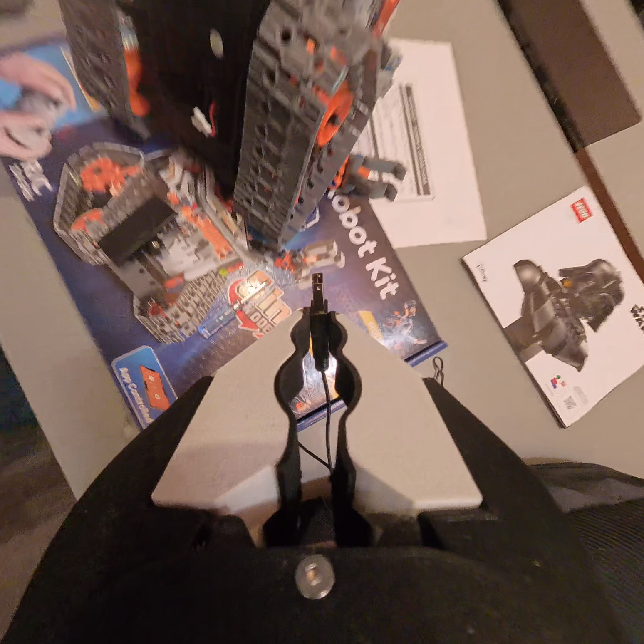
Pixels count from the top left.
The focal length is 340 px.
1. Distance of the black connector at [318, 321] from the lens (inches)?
5.8 in or so.
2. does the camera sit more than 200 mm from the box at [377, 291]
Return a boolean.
true
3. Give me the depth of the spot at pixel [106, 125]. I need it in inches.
It's roughly 9.5 in from the lens.
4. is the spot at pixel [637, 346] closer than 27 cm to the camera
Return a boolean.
false
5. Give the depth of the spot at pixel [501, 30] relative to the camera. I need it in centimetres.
39.9 cm.
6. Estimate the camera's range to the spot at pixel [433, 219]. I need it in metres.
Its depth is about 0.344 m.
